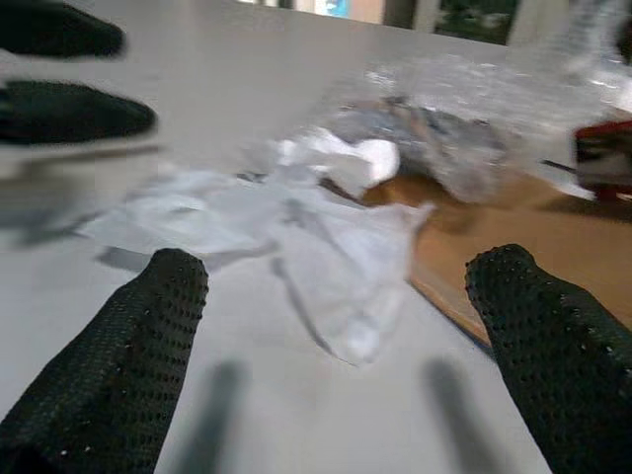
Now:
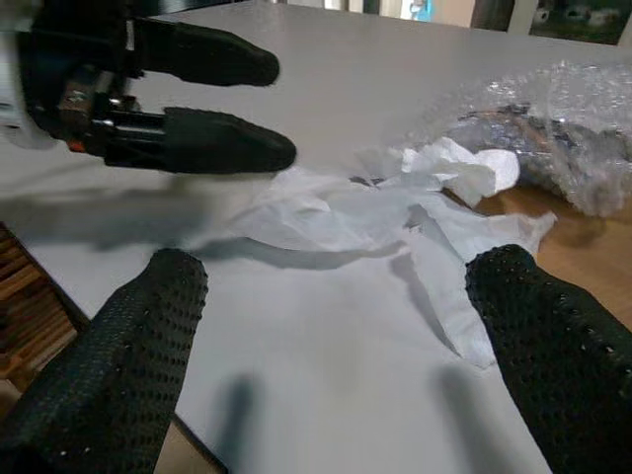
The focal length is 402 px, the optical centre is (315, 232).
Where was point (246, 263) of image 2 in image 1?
[105, 273]
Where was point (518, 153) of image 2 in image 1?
[398, 143]
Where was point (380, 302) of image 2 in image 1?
[253, 305]
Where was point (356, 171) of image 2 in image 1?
[242, 166]
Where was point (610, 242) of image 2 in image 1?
[483, 227]
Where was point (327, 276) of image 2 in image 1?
hidden
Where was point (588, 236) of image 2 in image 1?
[464, 222]
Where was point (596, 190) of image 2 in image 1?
[469, 177]
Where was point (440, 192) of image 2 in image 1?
[320, 184]
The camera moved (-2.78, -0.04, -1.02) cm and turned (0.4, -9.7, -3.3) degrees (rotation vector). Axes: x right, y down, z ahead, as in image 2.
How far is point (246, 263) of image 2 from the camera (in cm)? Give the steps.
Same point in image 1: (105, 273)
Lens distortion: small
Corrected for the turn = (105, 273) rotated by (-0.4, 9.7, 3.3) degrees = (183, 263)
Disparity in x = 183 − 246 = -63 px
Pixels from centre = 183 − 315 = -132 px
Depth = (focal length × move right − pixels from centre × move ahead) / disparity = (402 × (-2.78) − (-132) × (-1.02)) / (-63) = (-1117.56 − 134.64) / (-63) = -1252.2 / (-63) = 19.9 cm
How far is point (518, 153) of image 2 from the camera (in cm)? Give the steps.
Same point in image 1: (398, 143)
Lens distortion: small
Corrected for the turn = (398, 143) rotated by (-0.4, 9.7, 3.3) degrees = (477, 149)
Disparity in x = 477 − 518 = -41 px
Pixels from centre = 477 − 315 = 162 px
Depth = (focal length × move right − pixels from centre × move ahead) / disparity = (402 × (-2.78) − 162 × (-1.02)) / (-41) = (-1117.56 − (-165.24)) / (-41) = -952.32 / (-41) = 23.2 cm
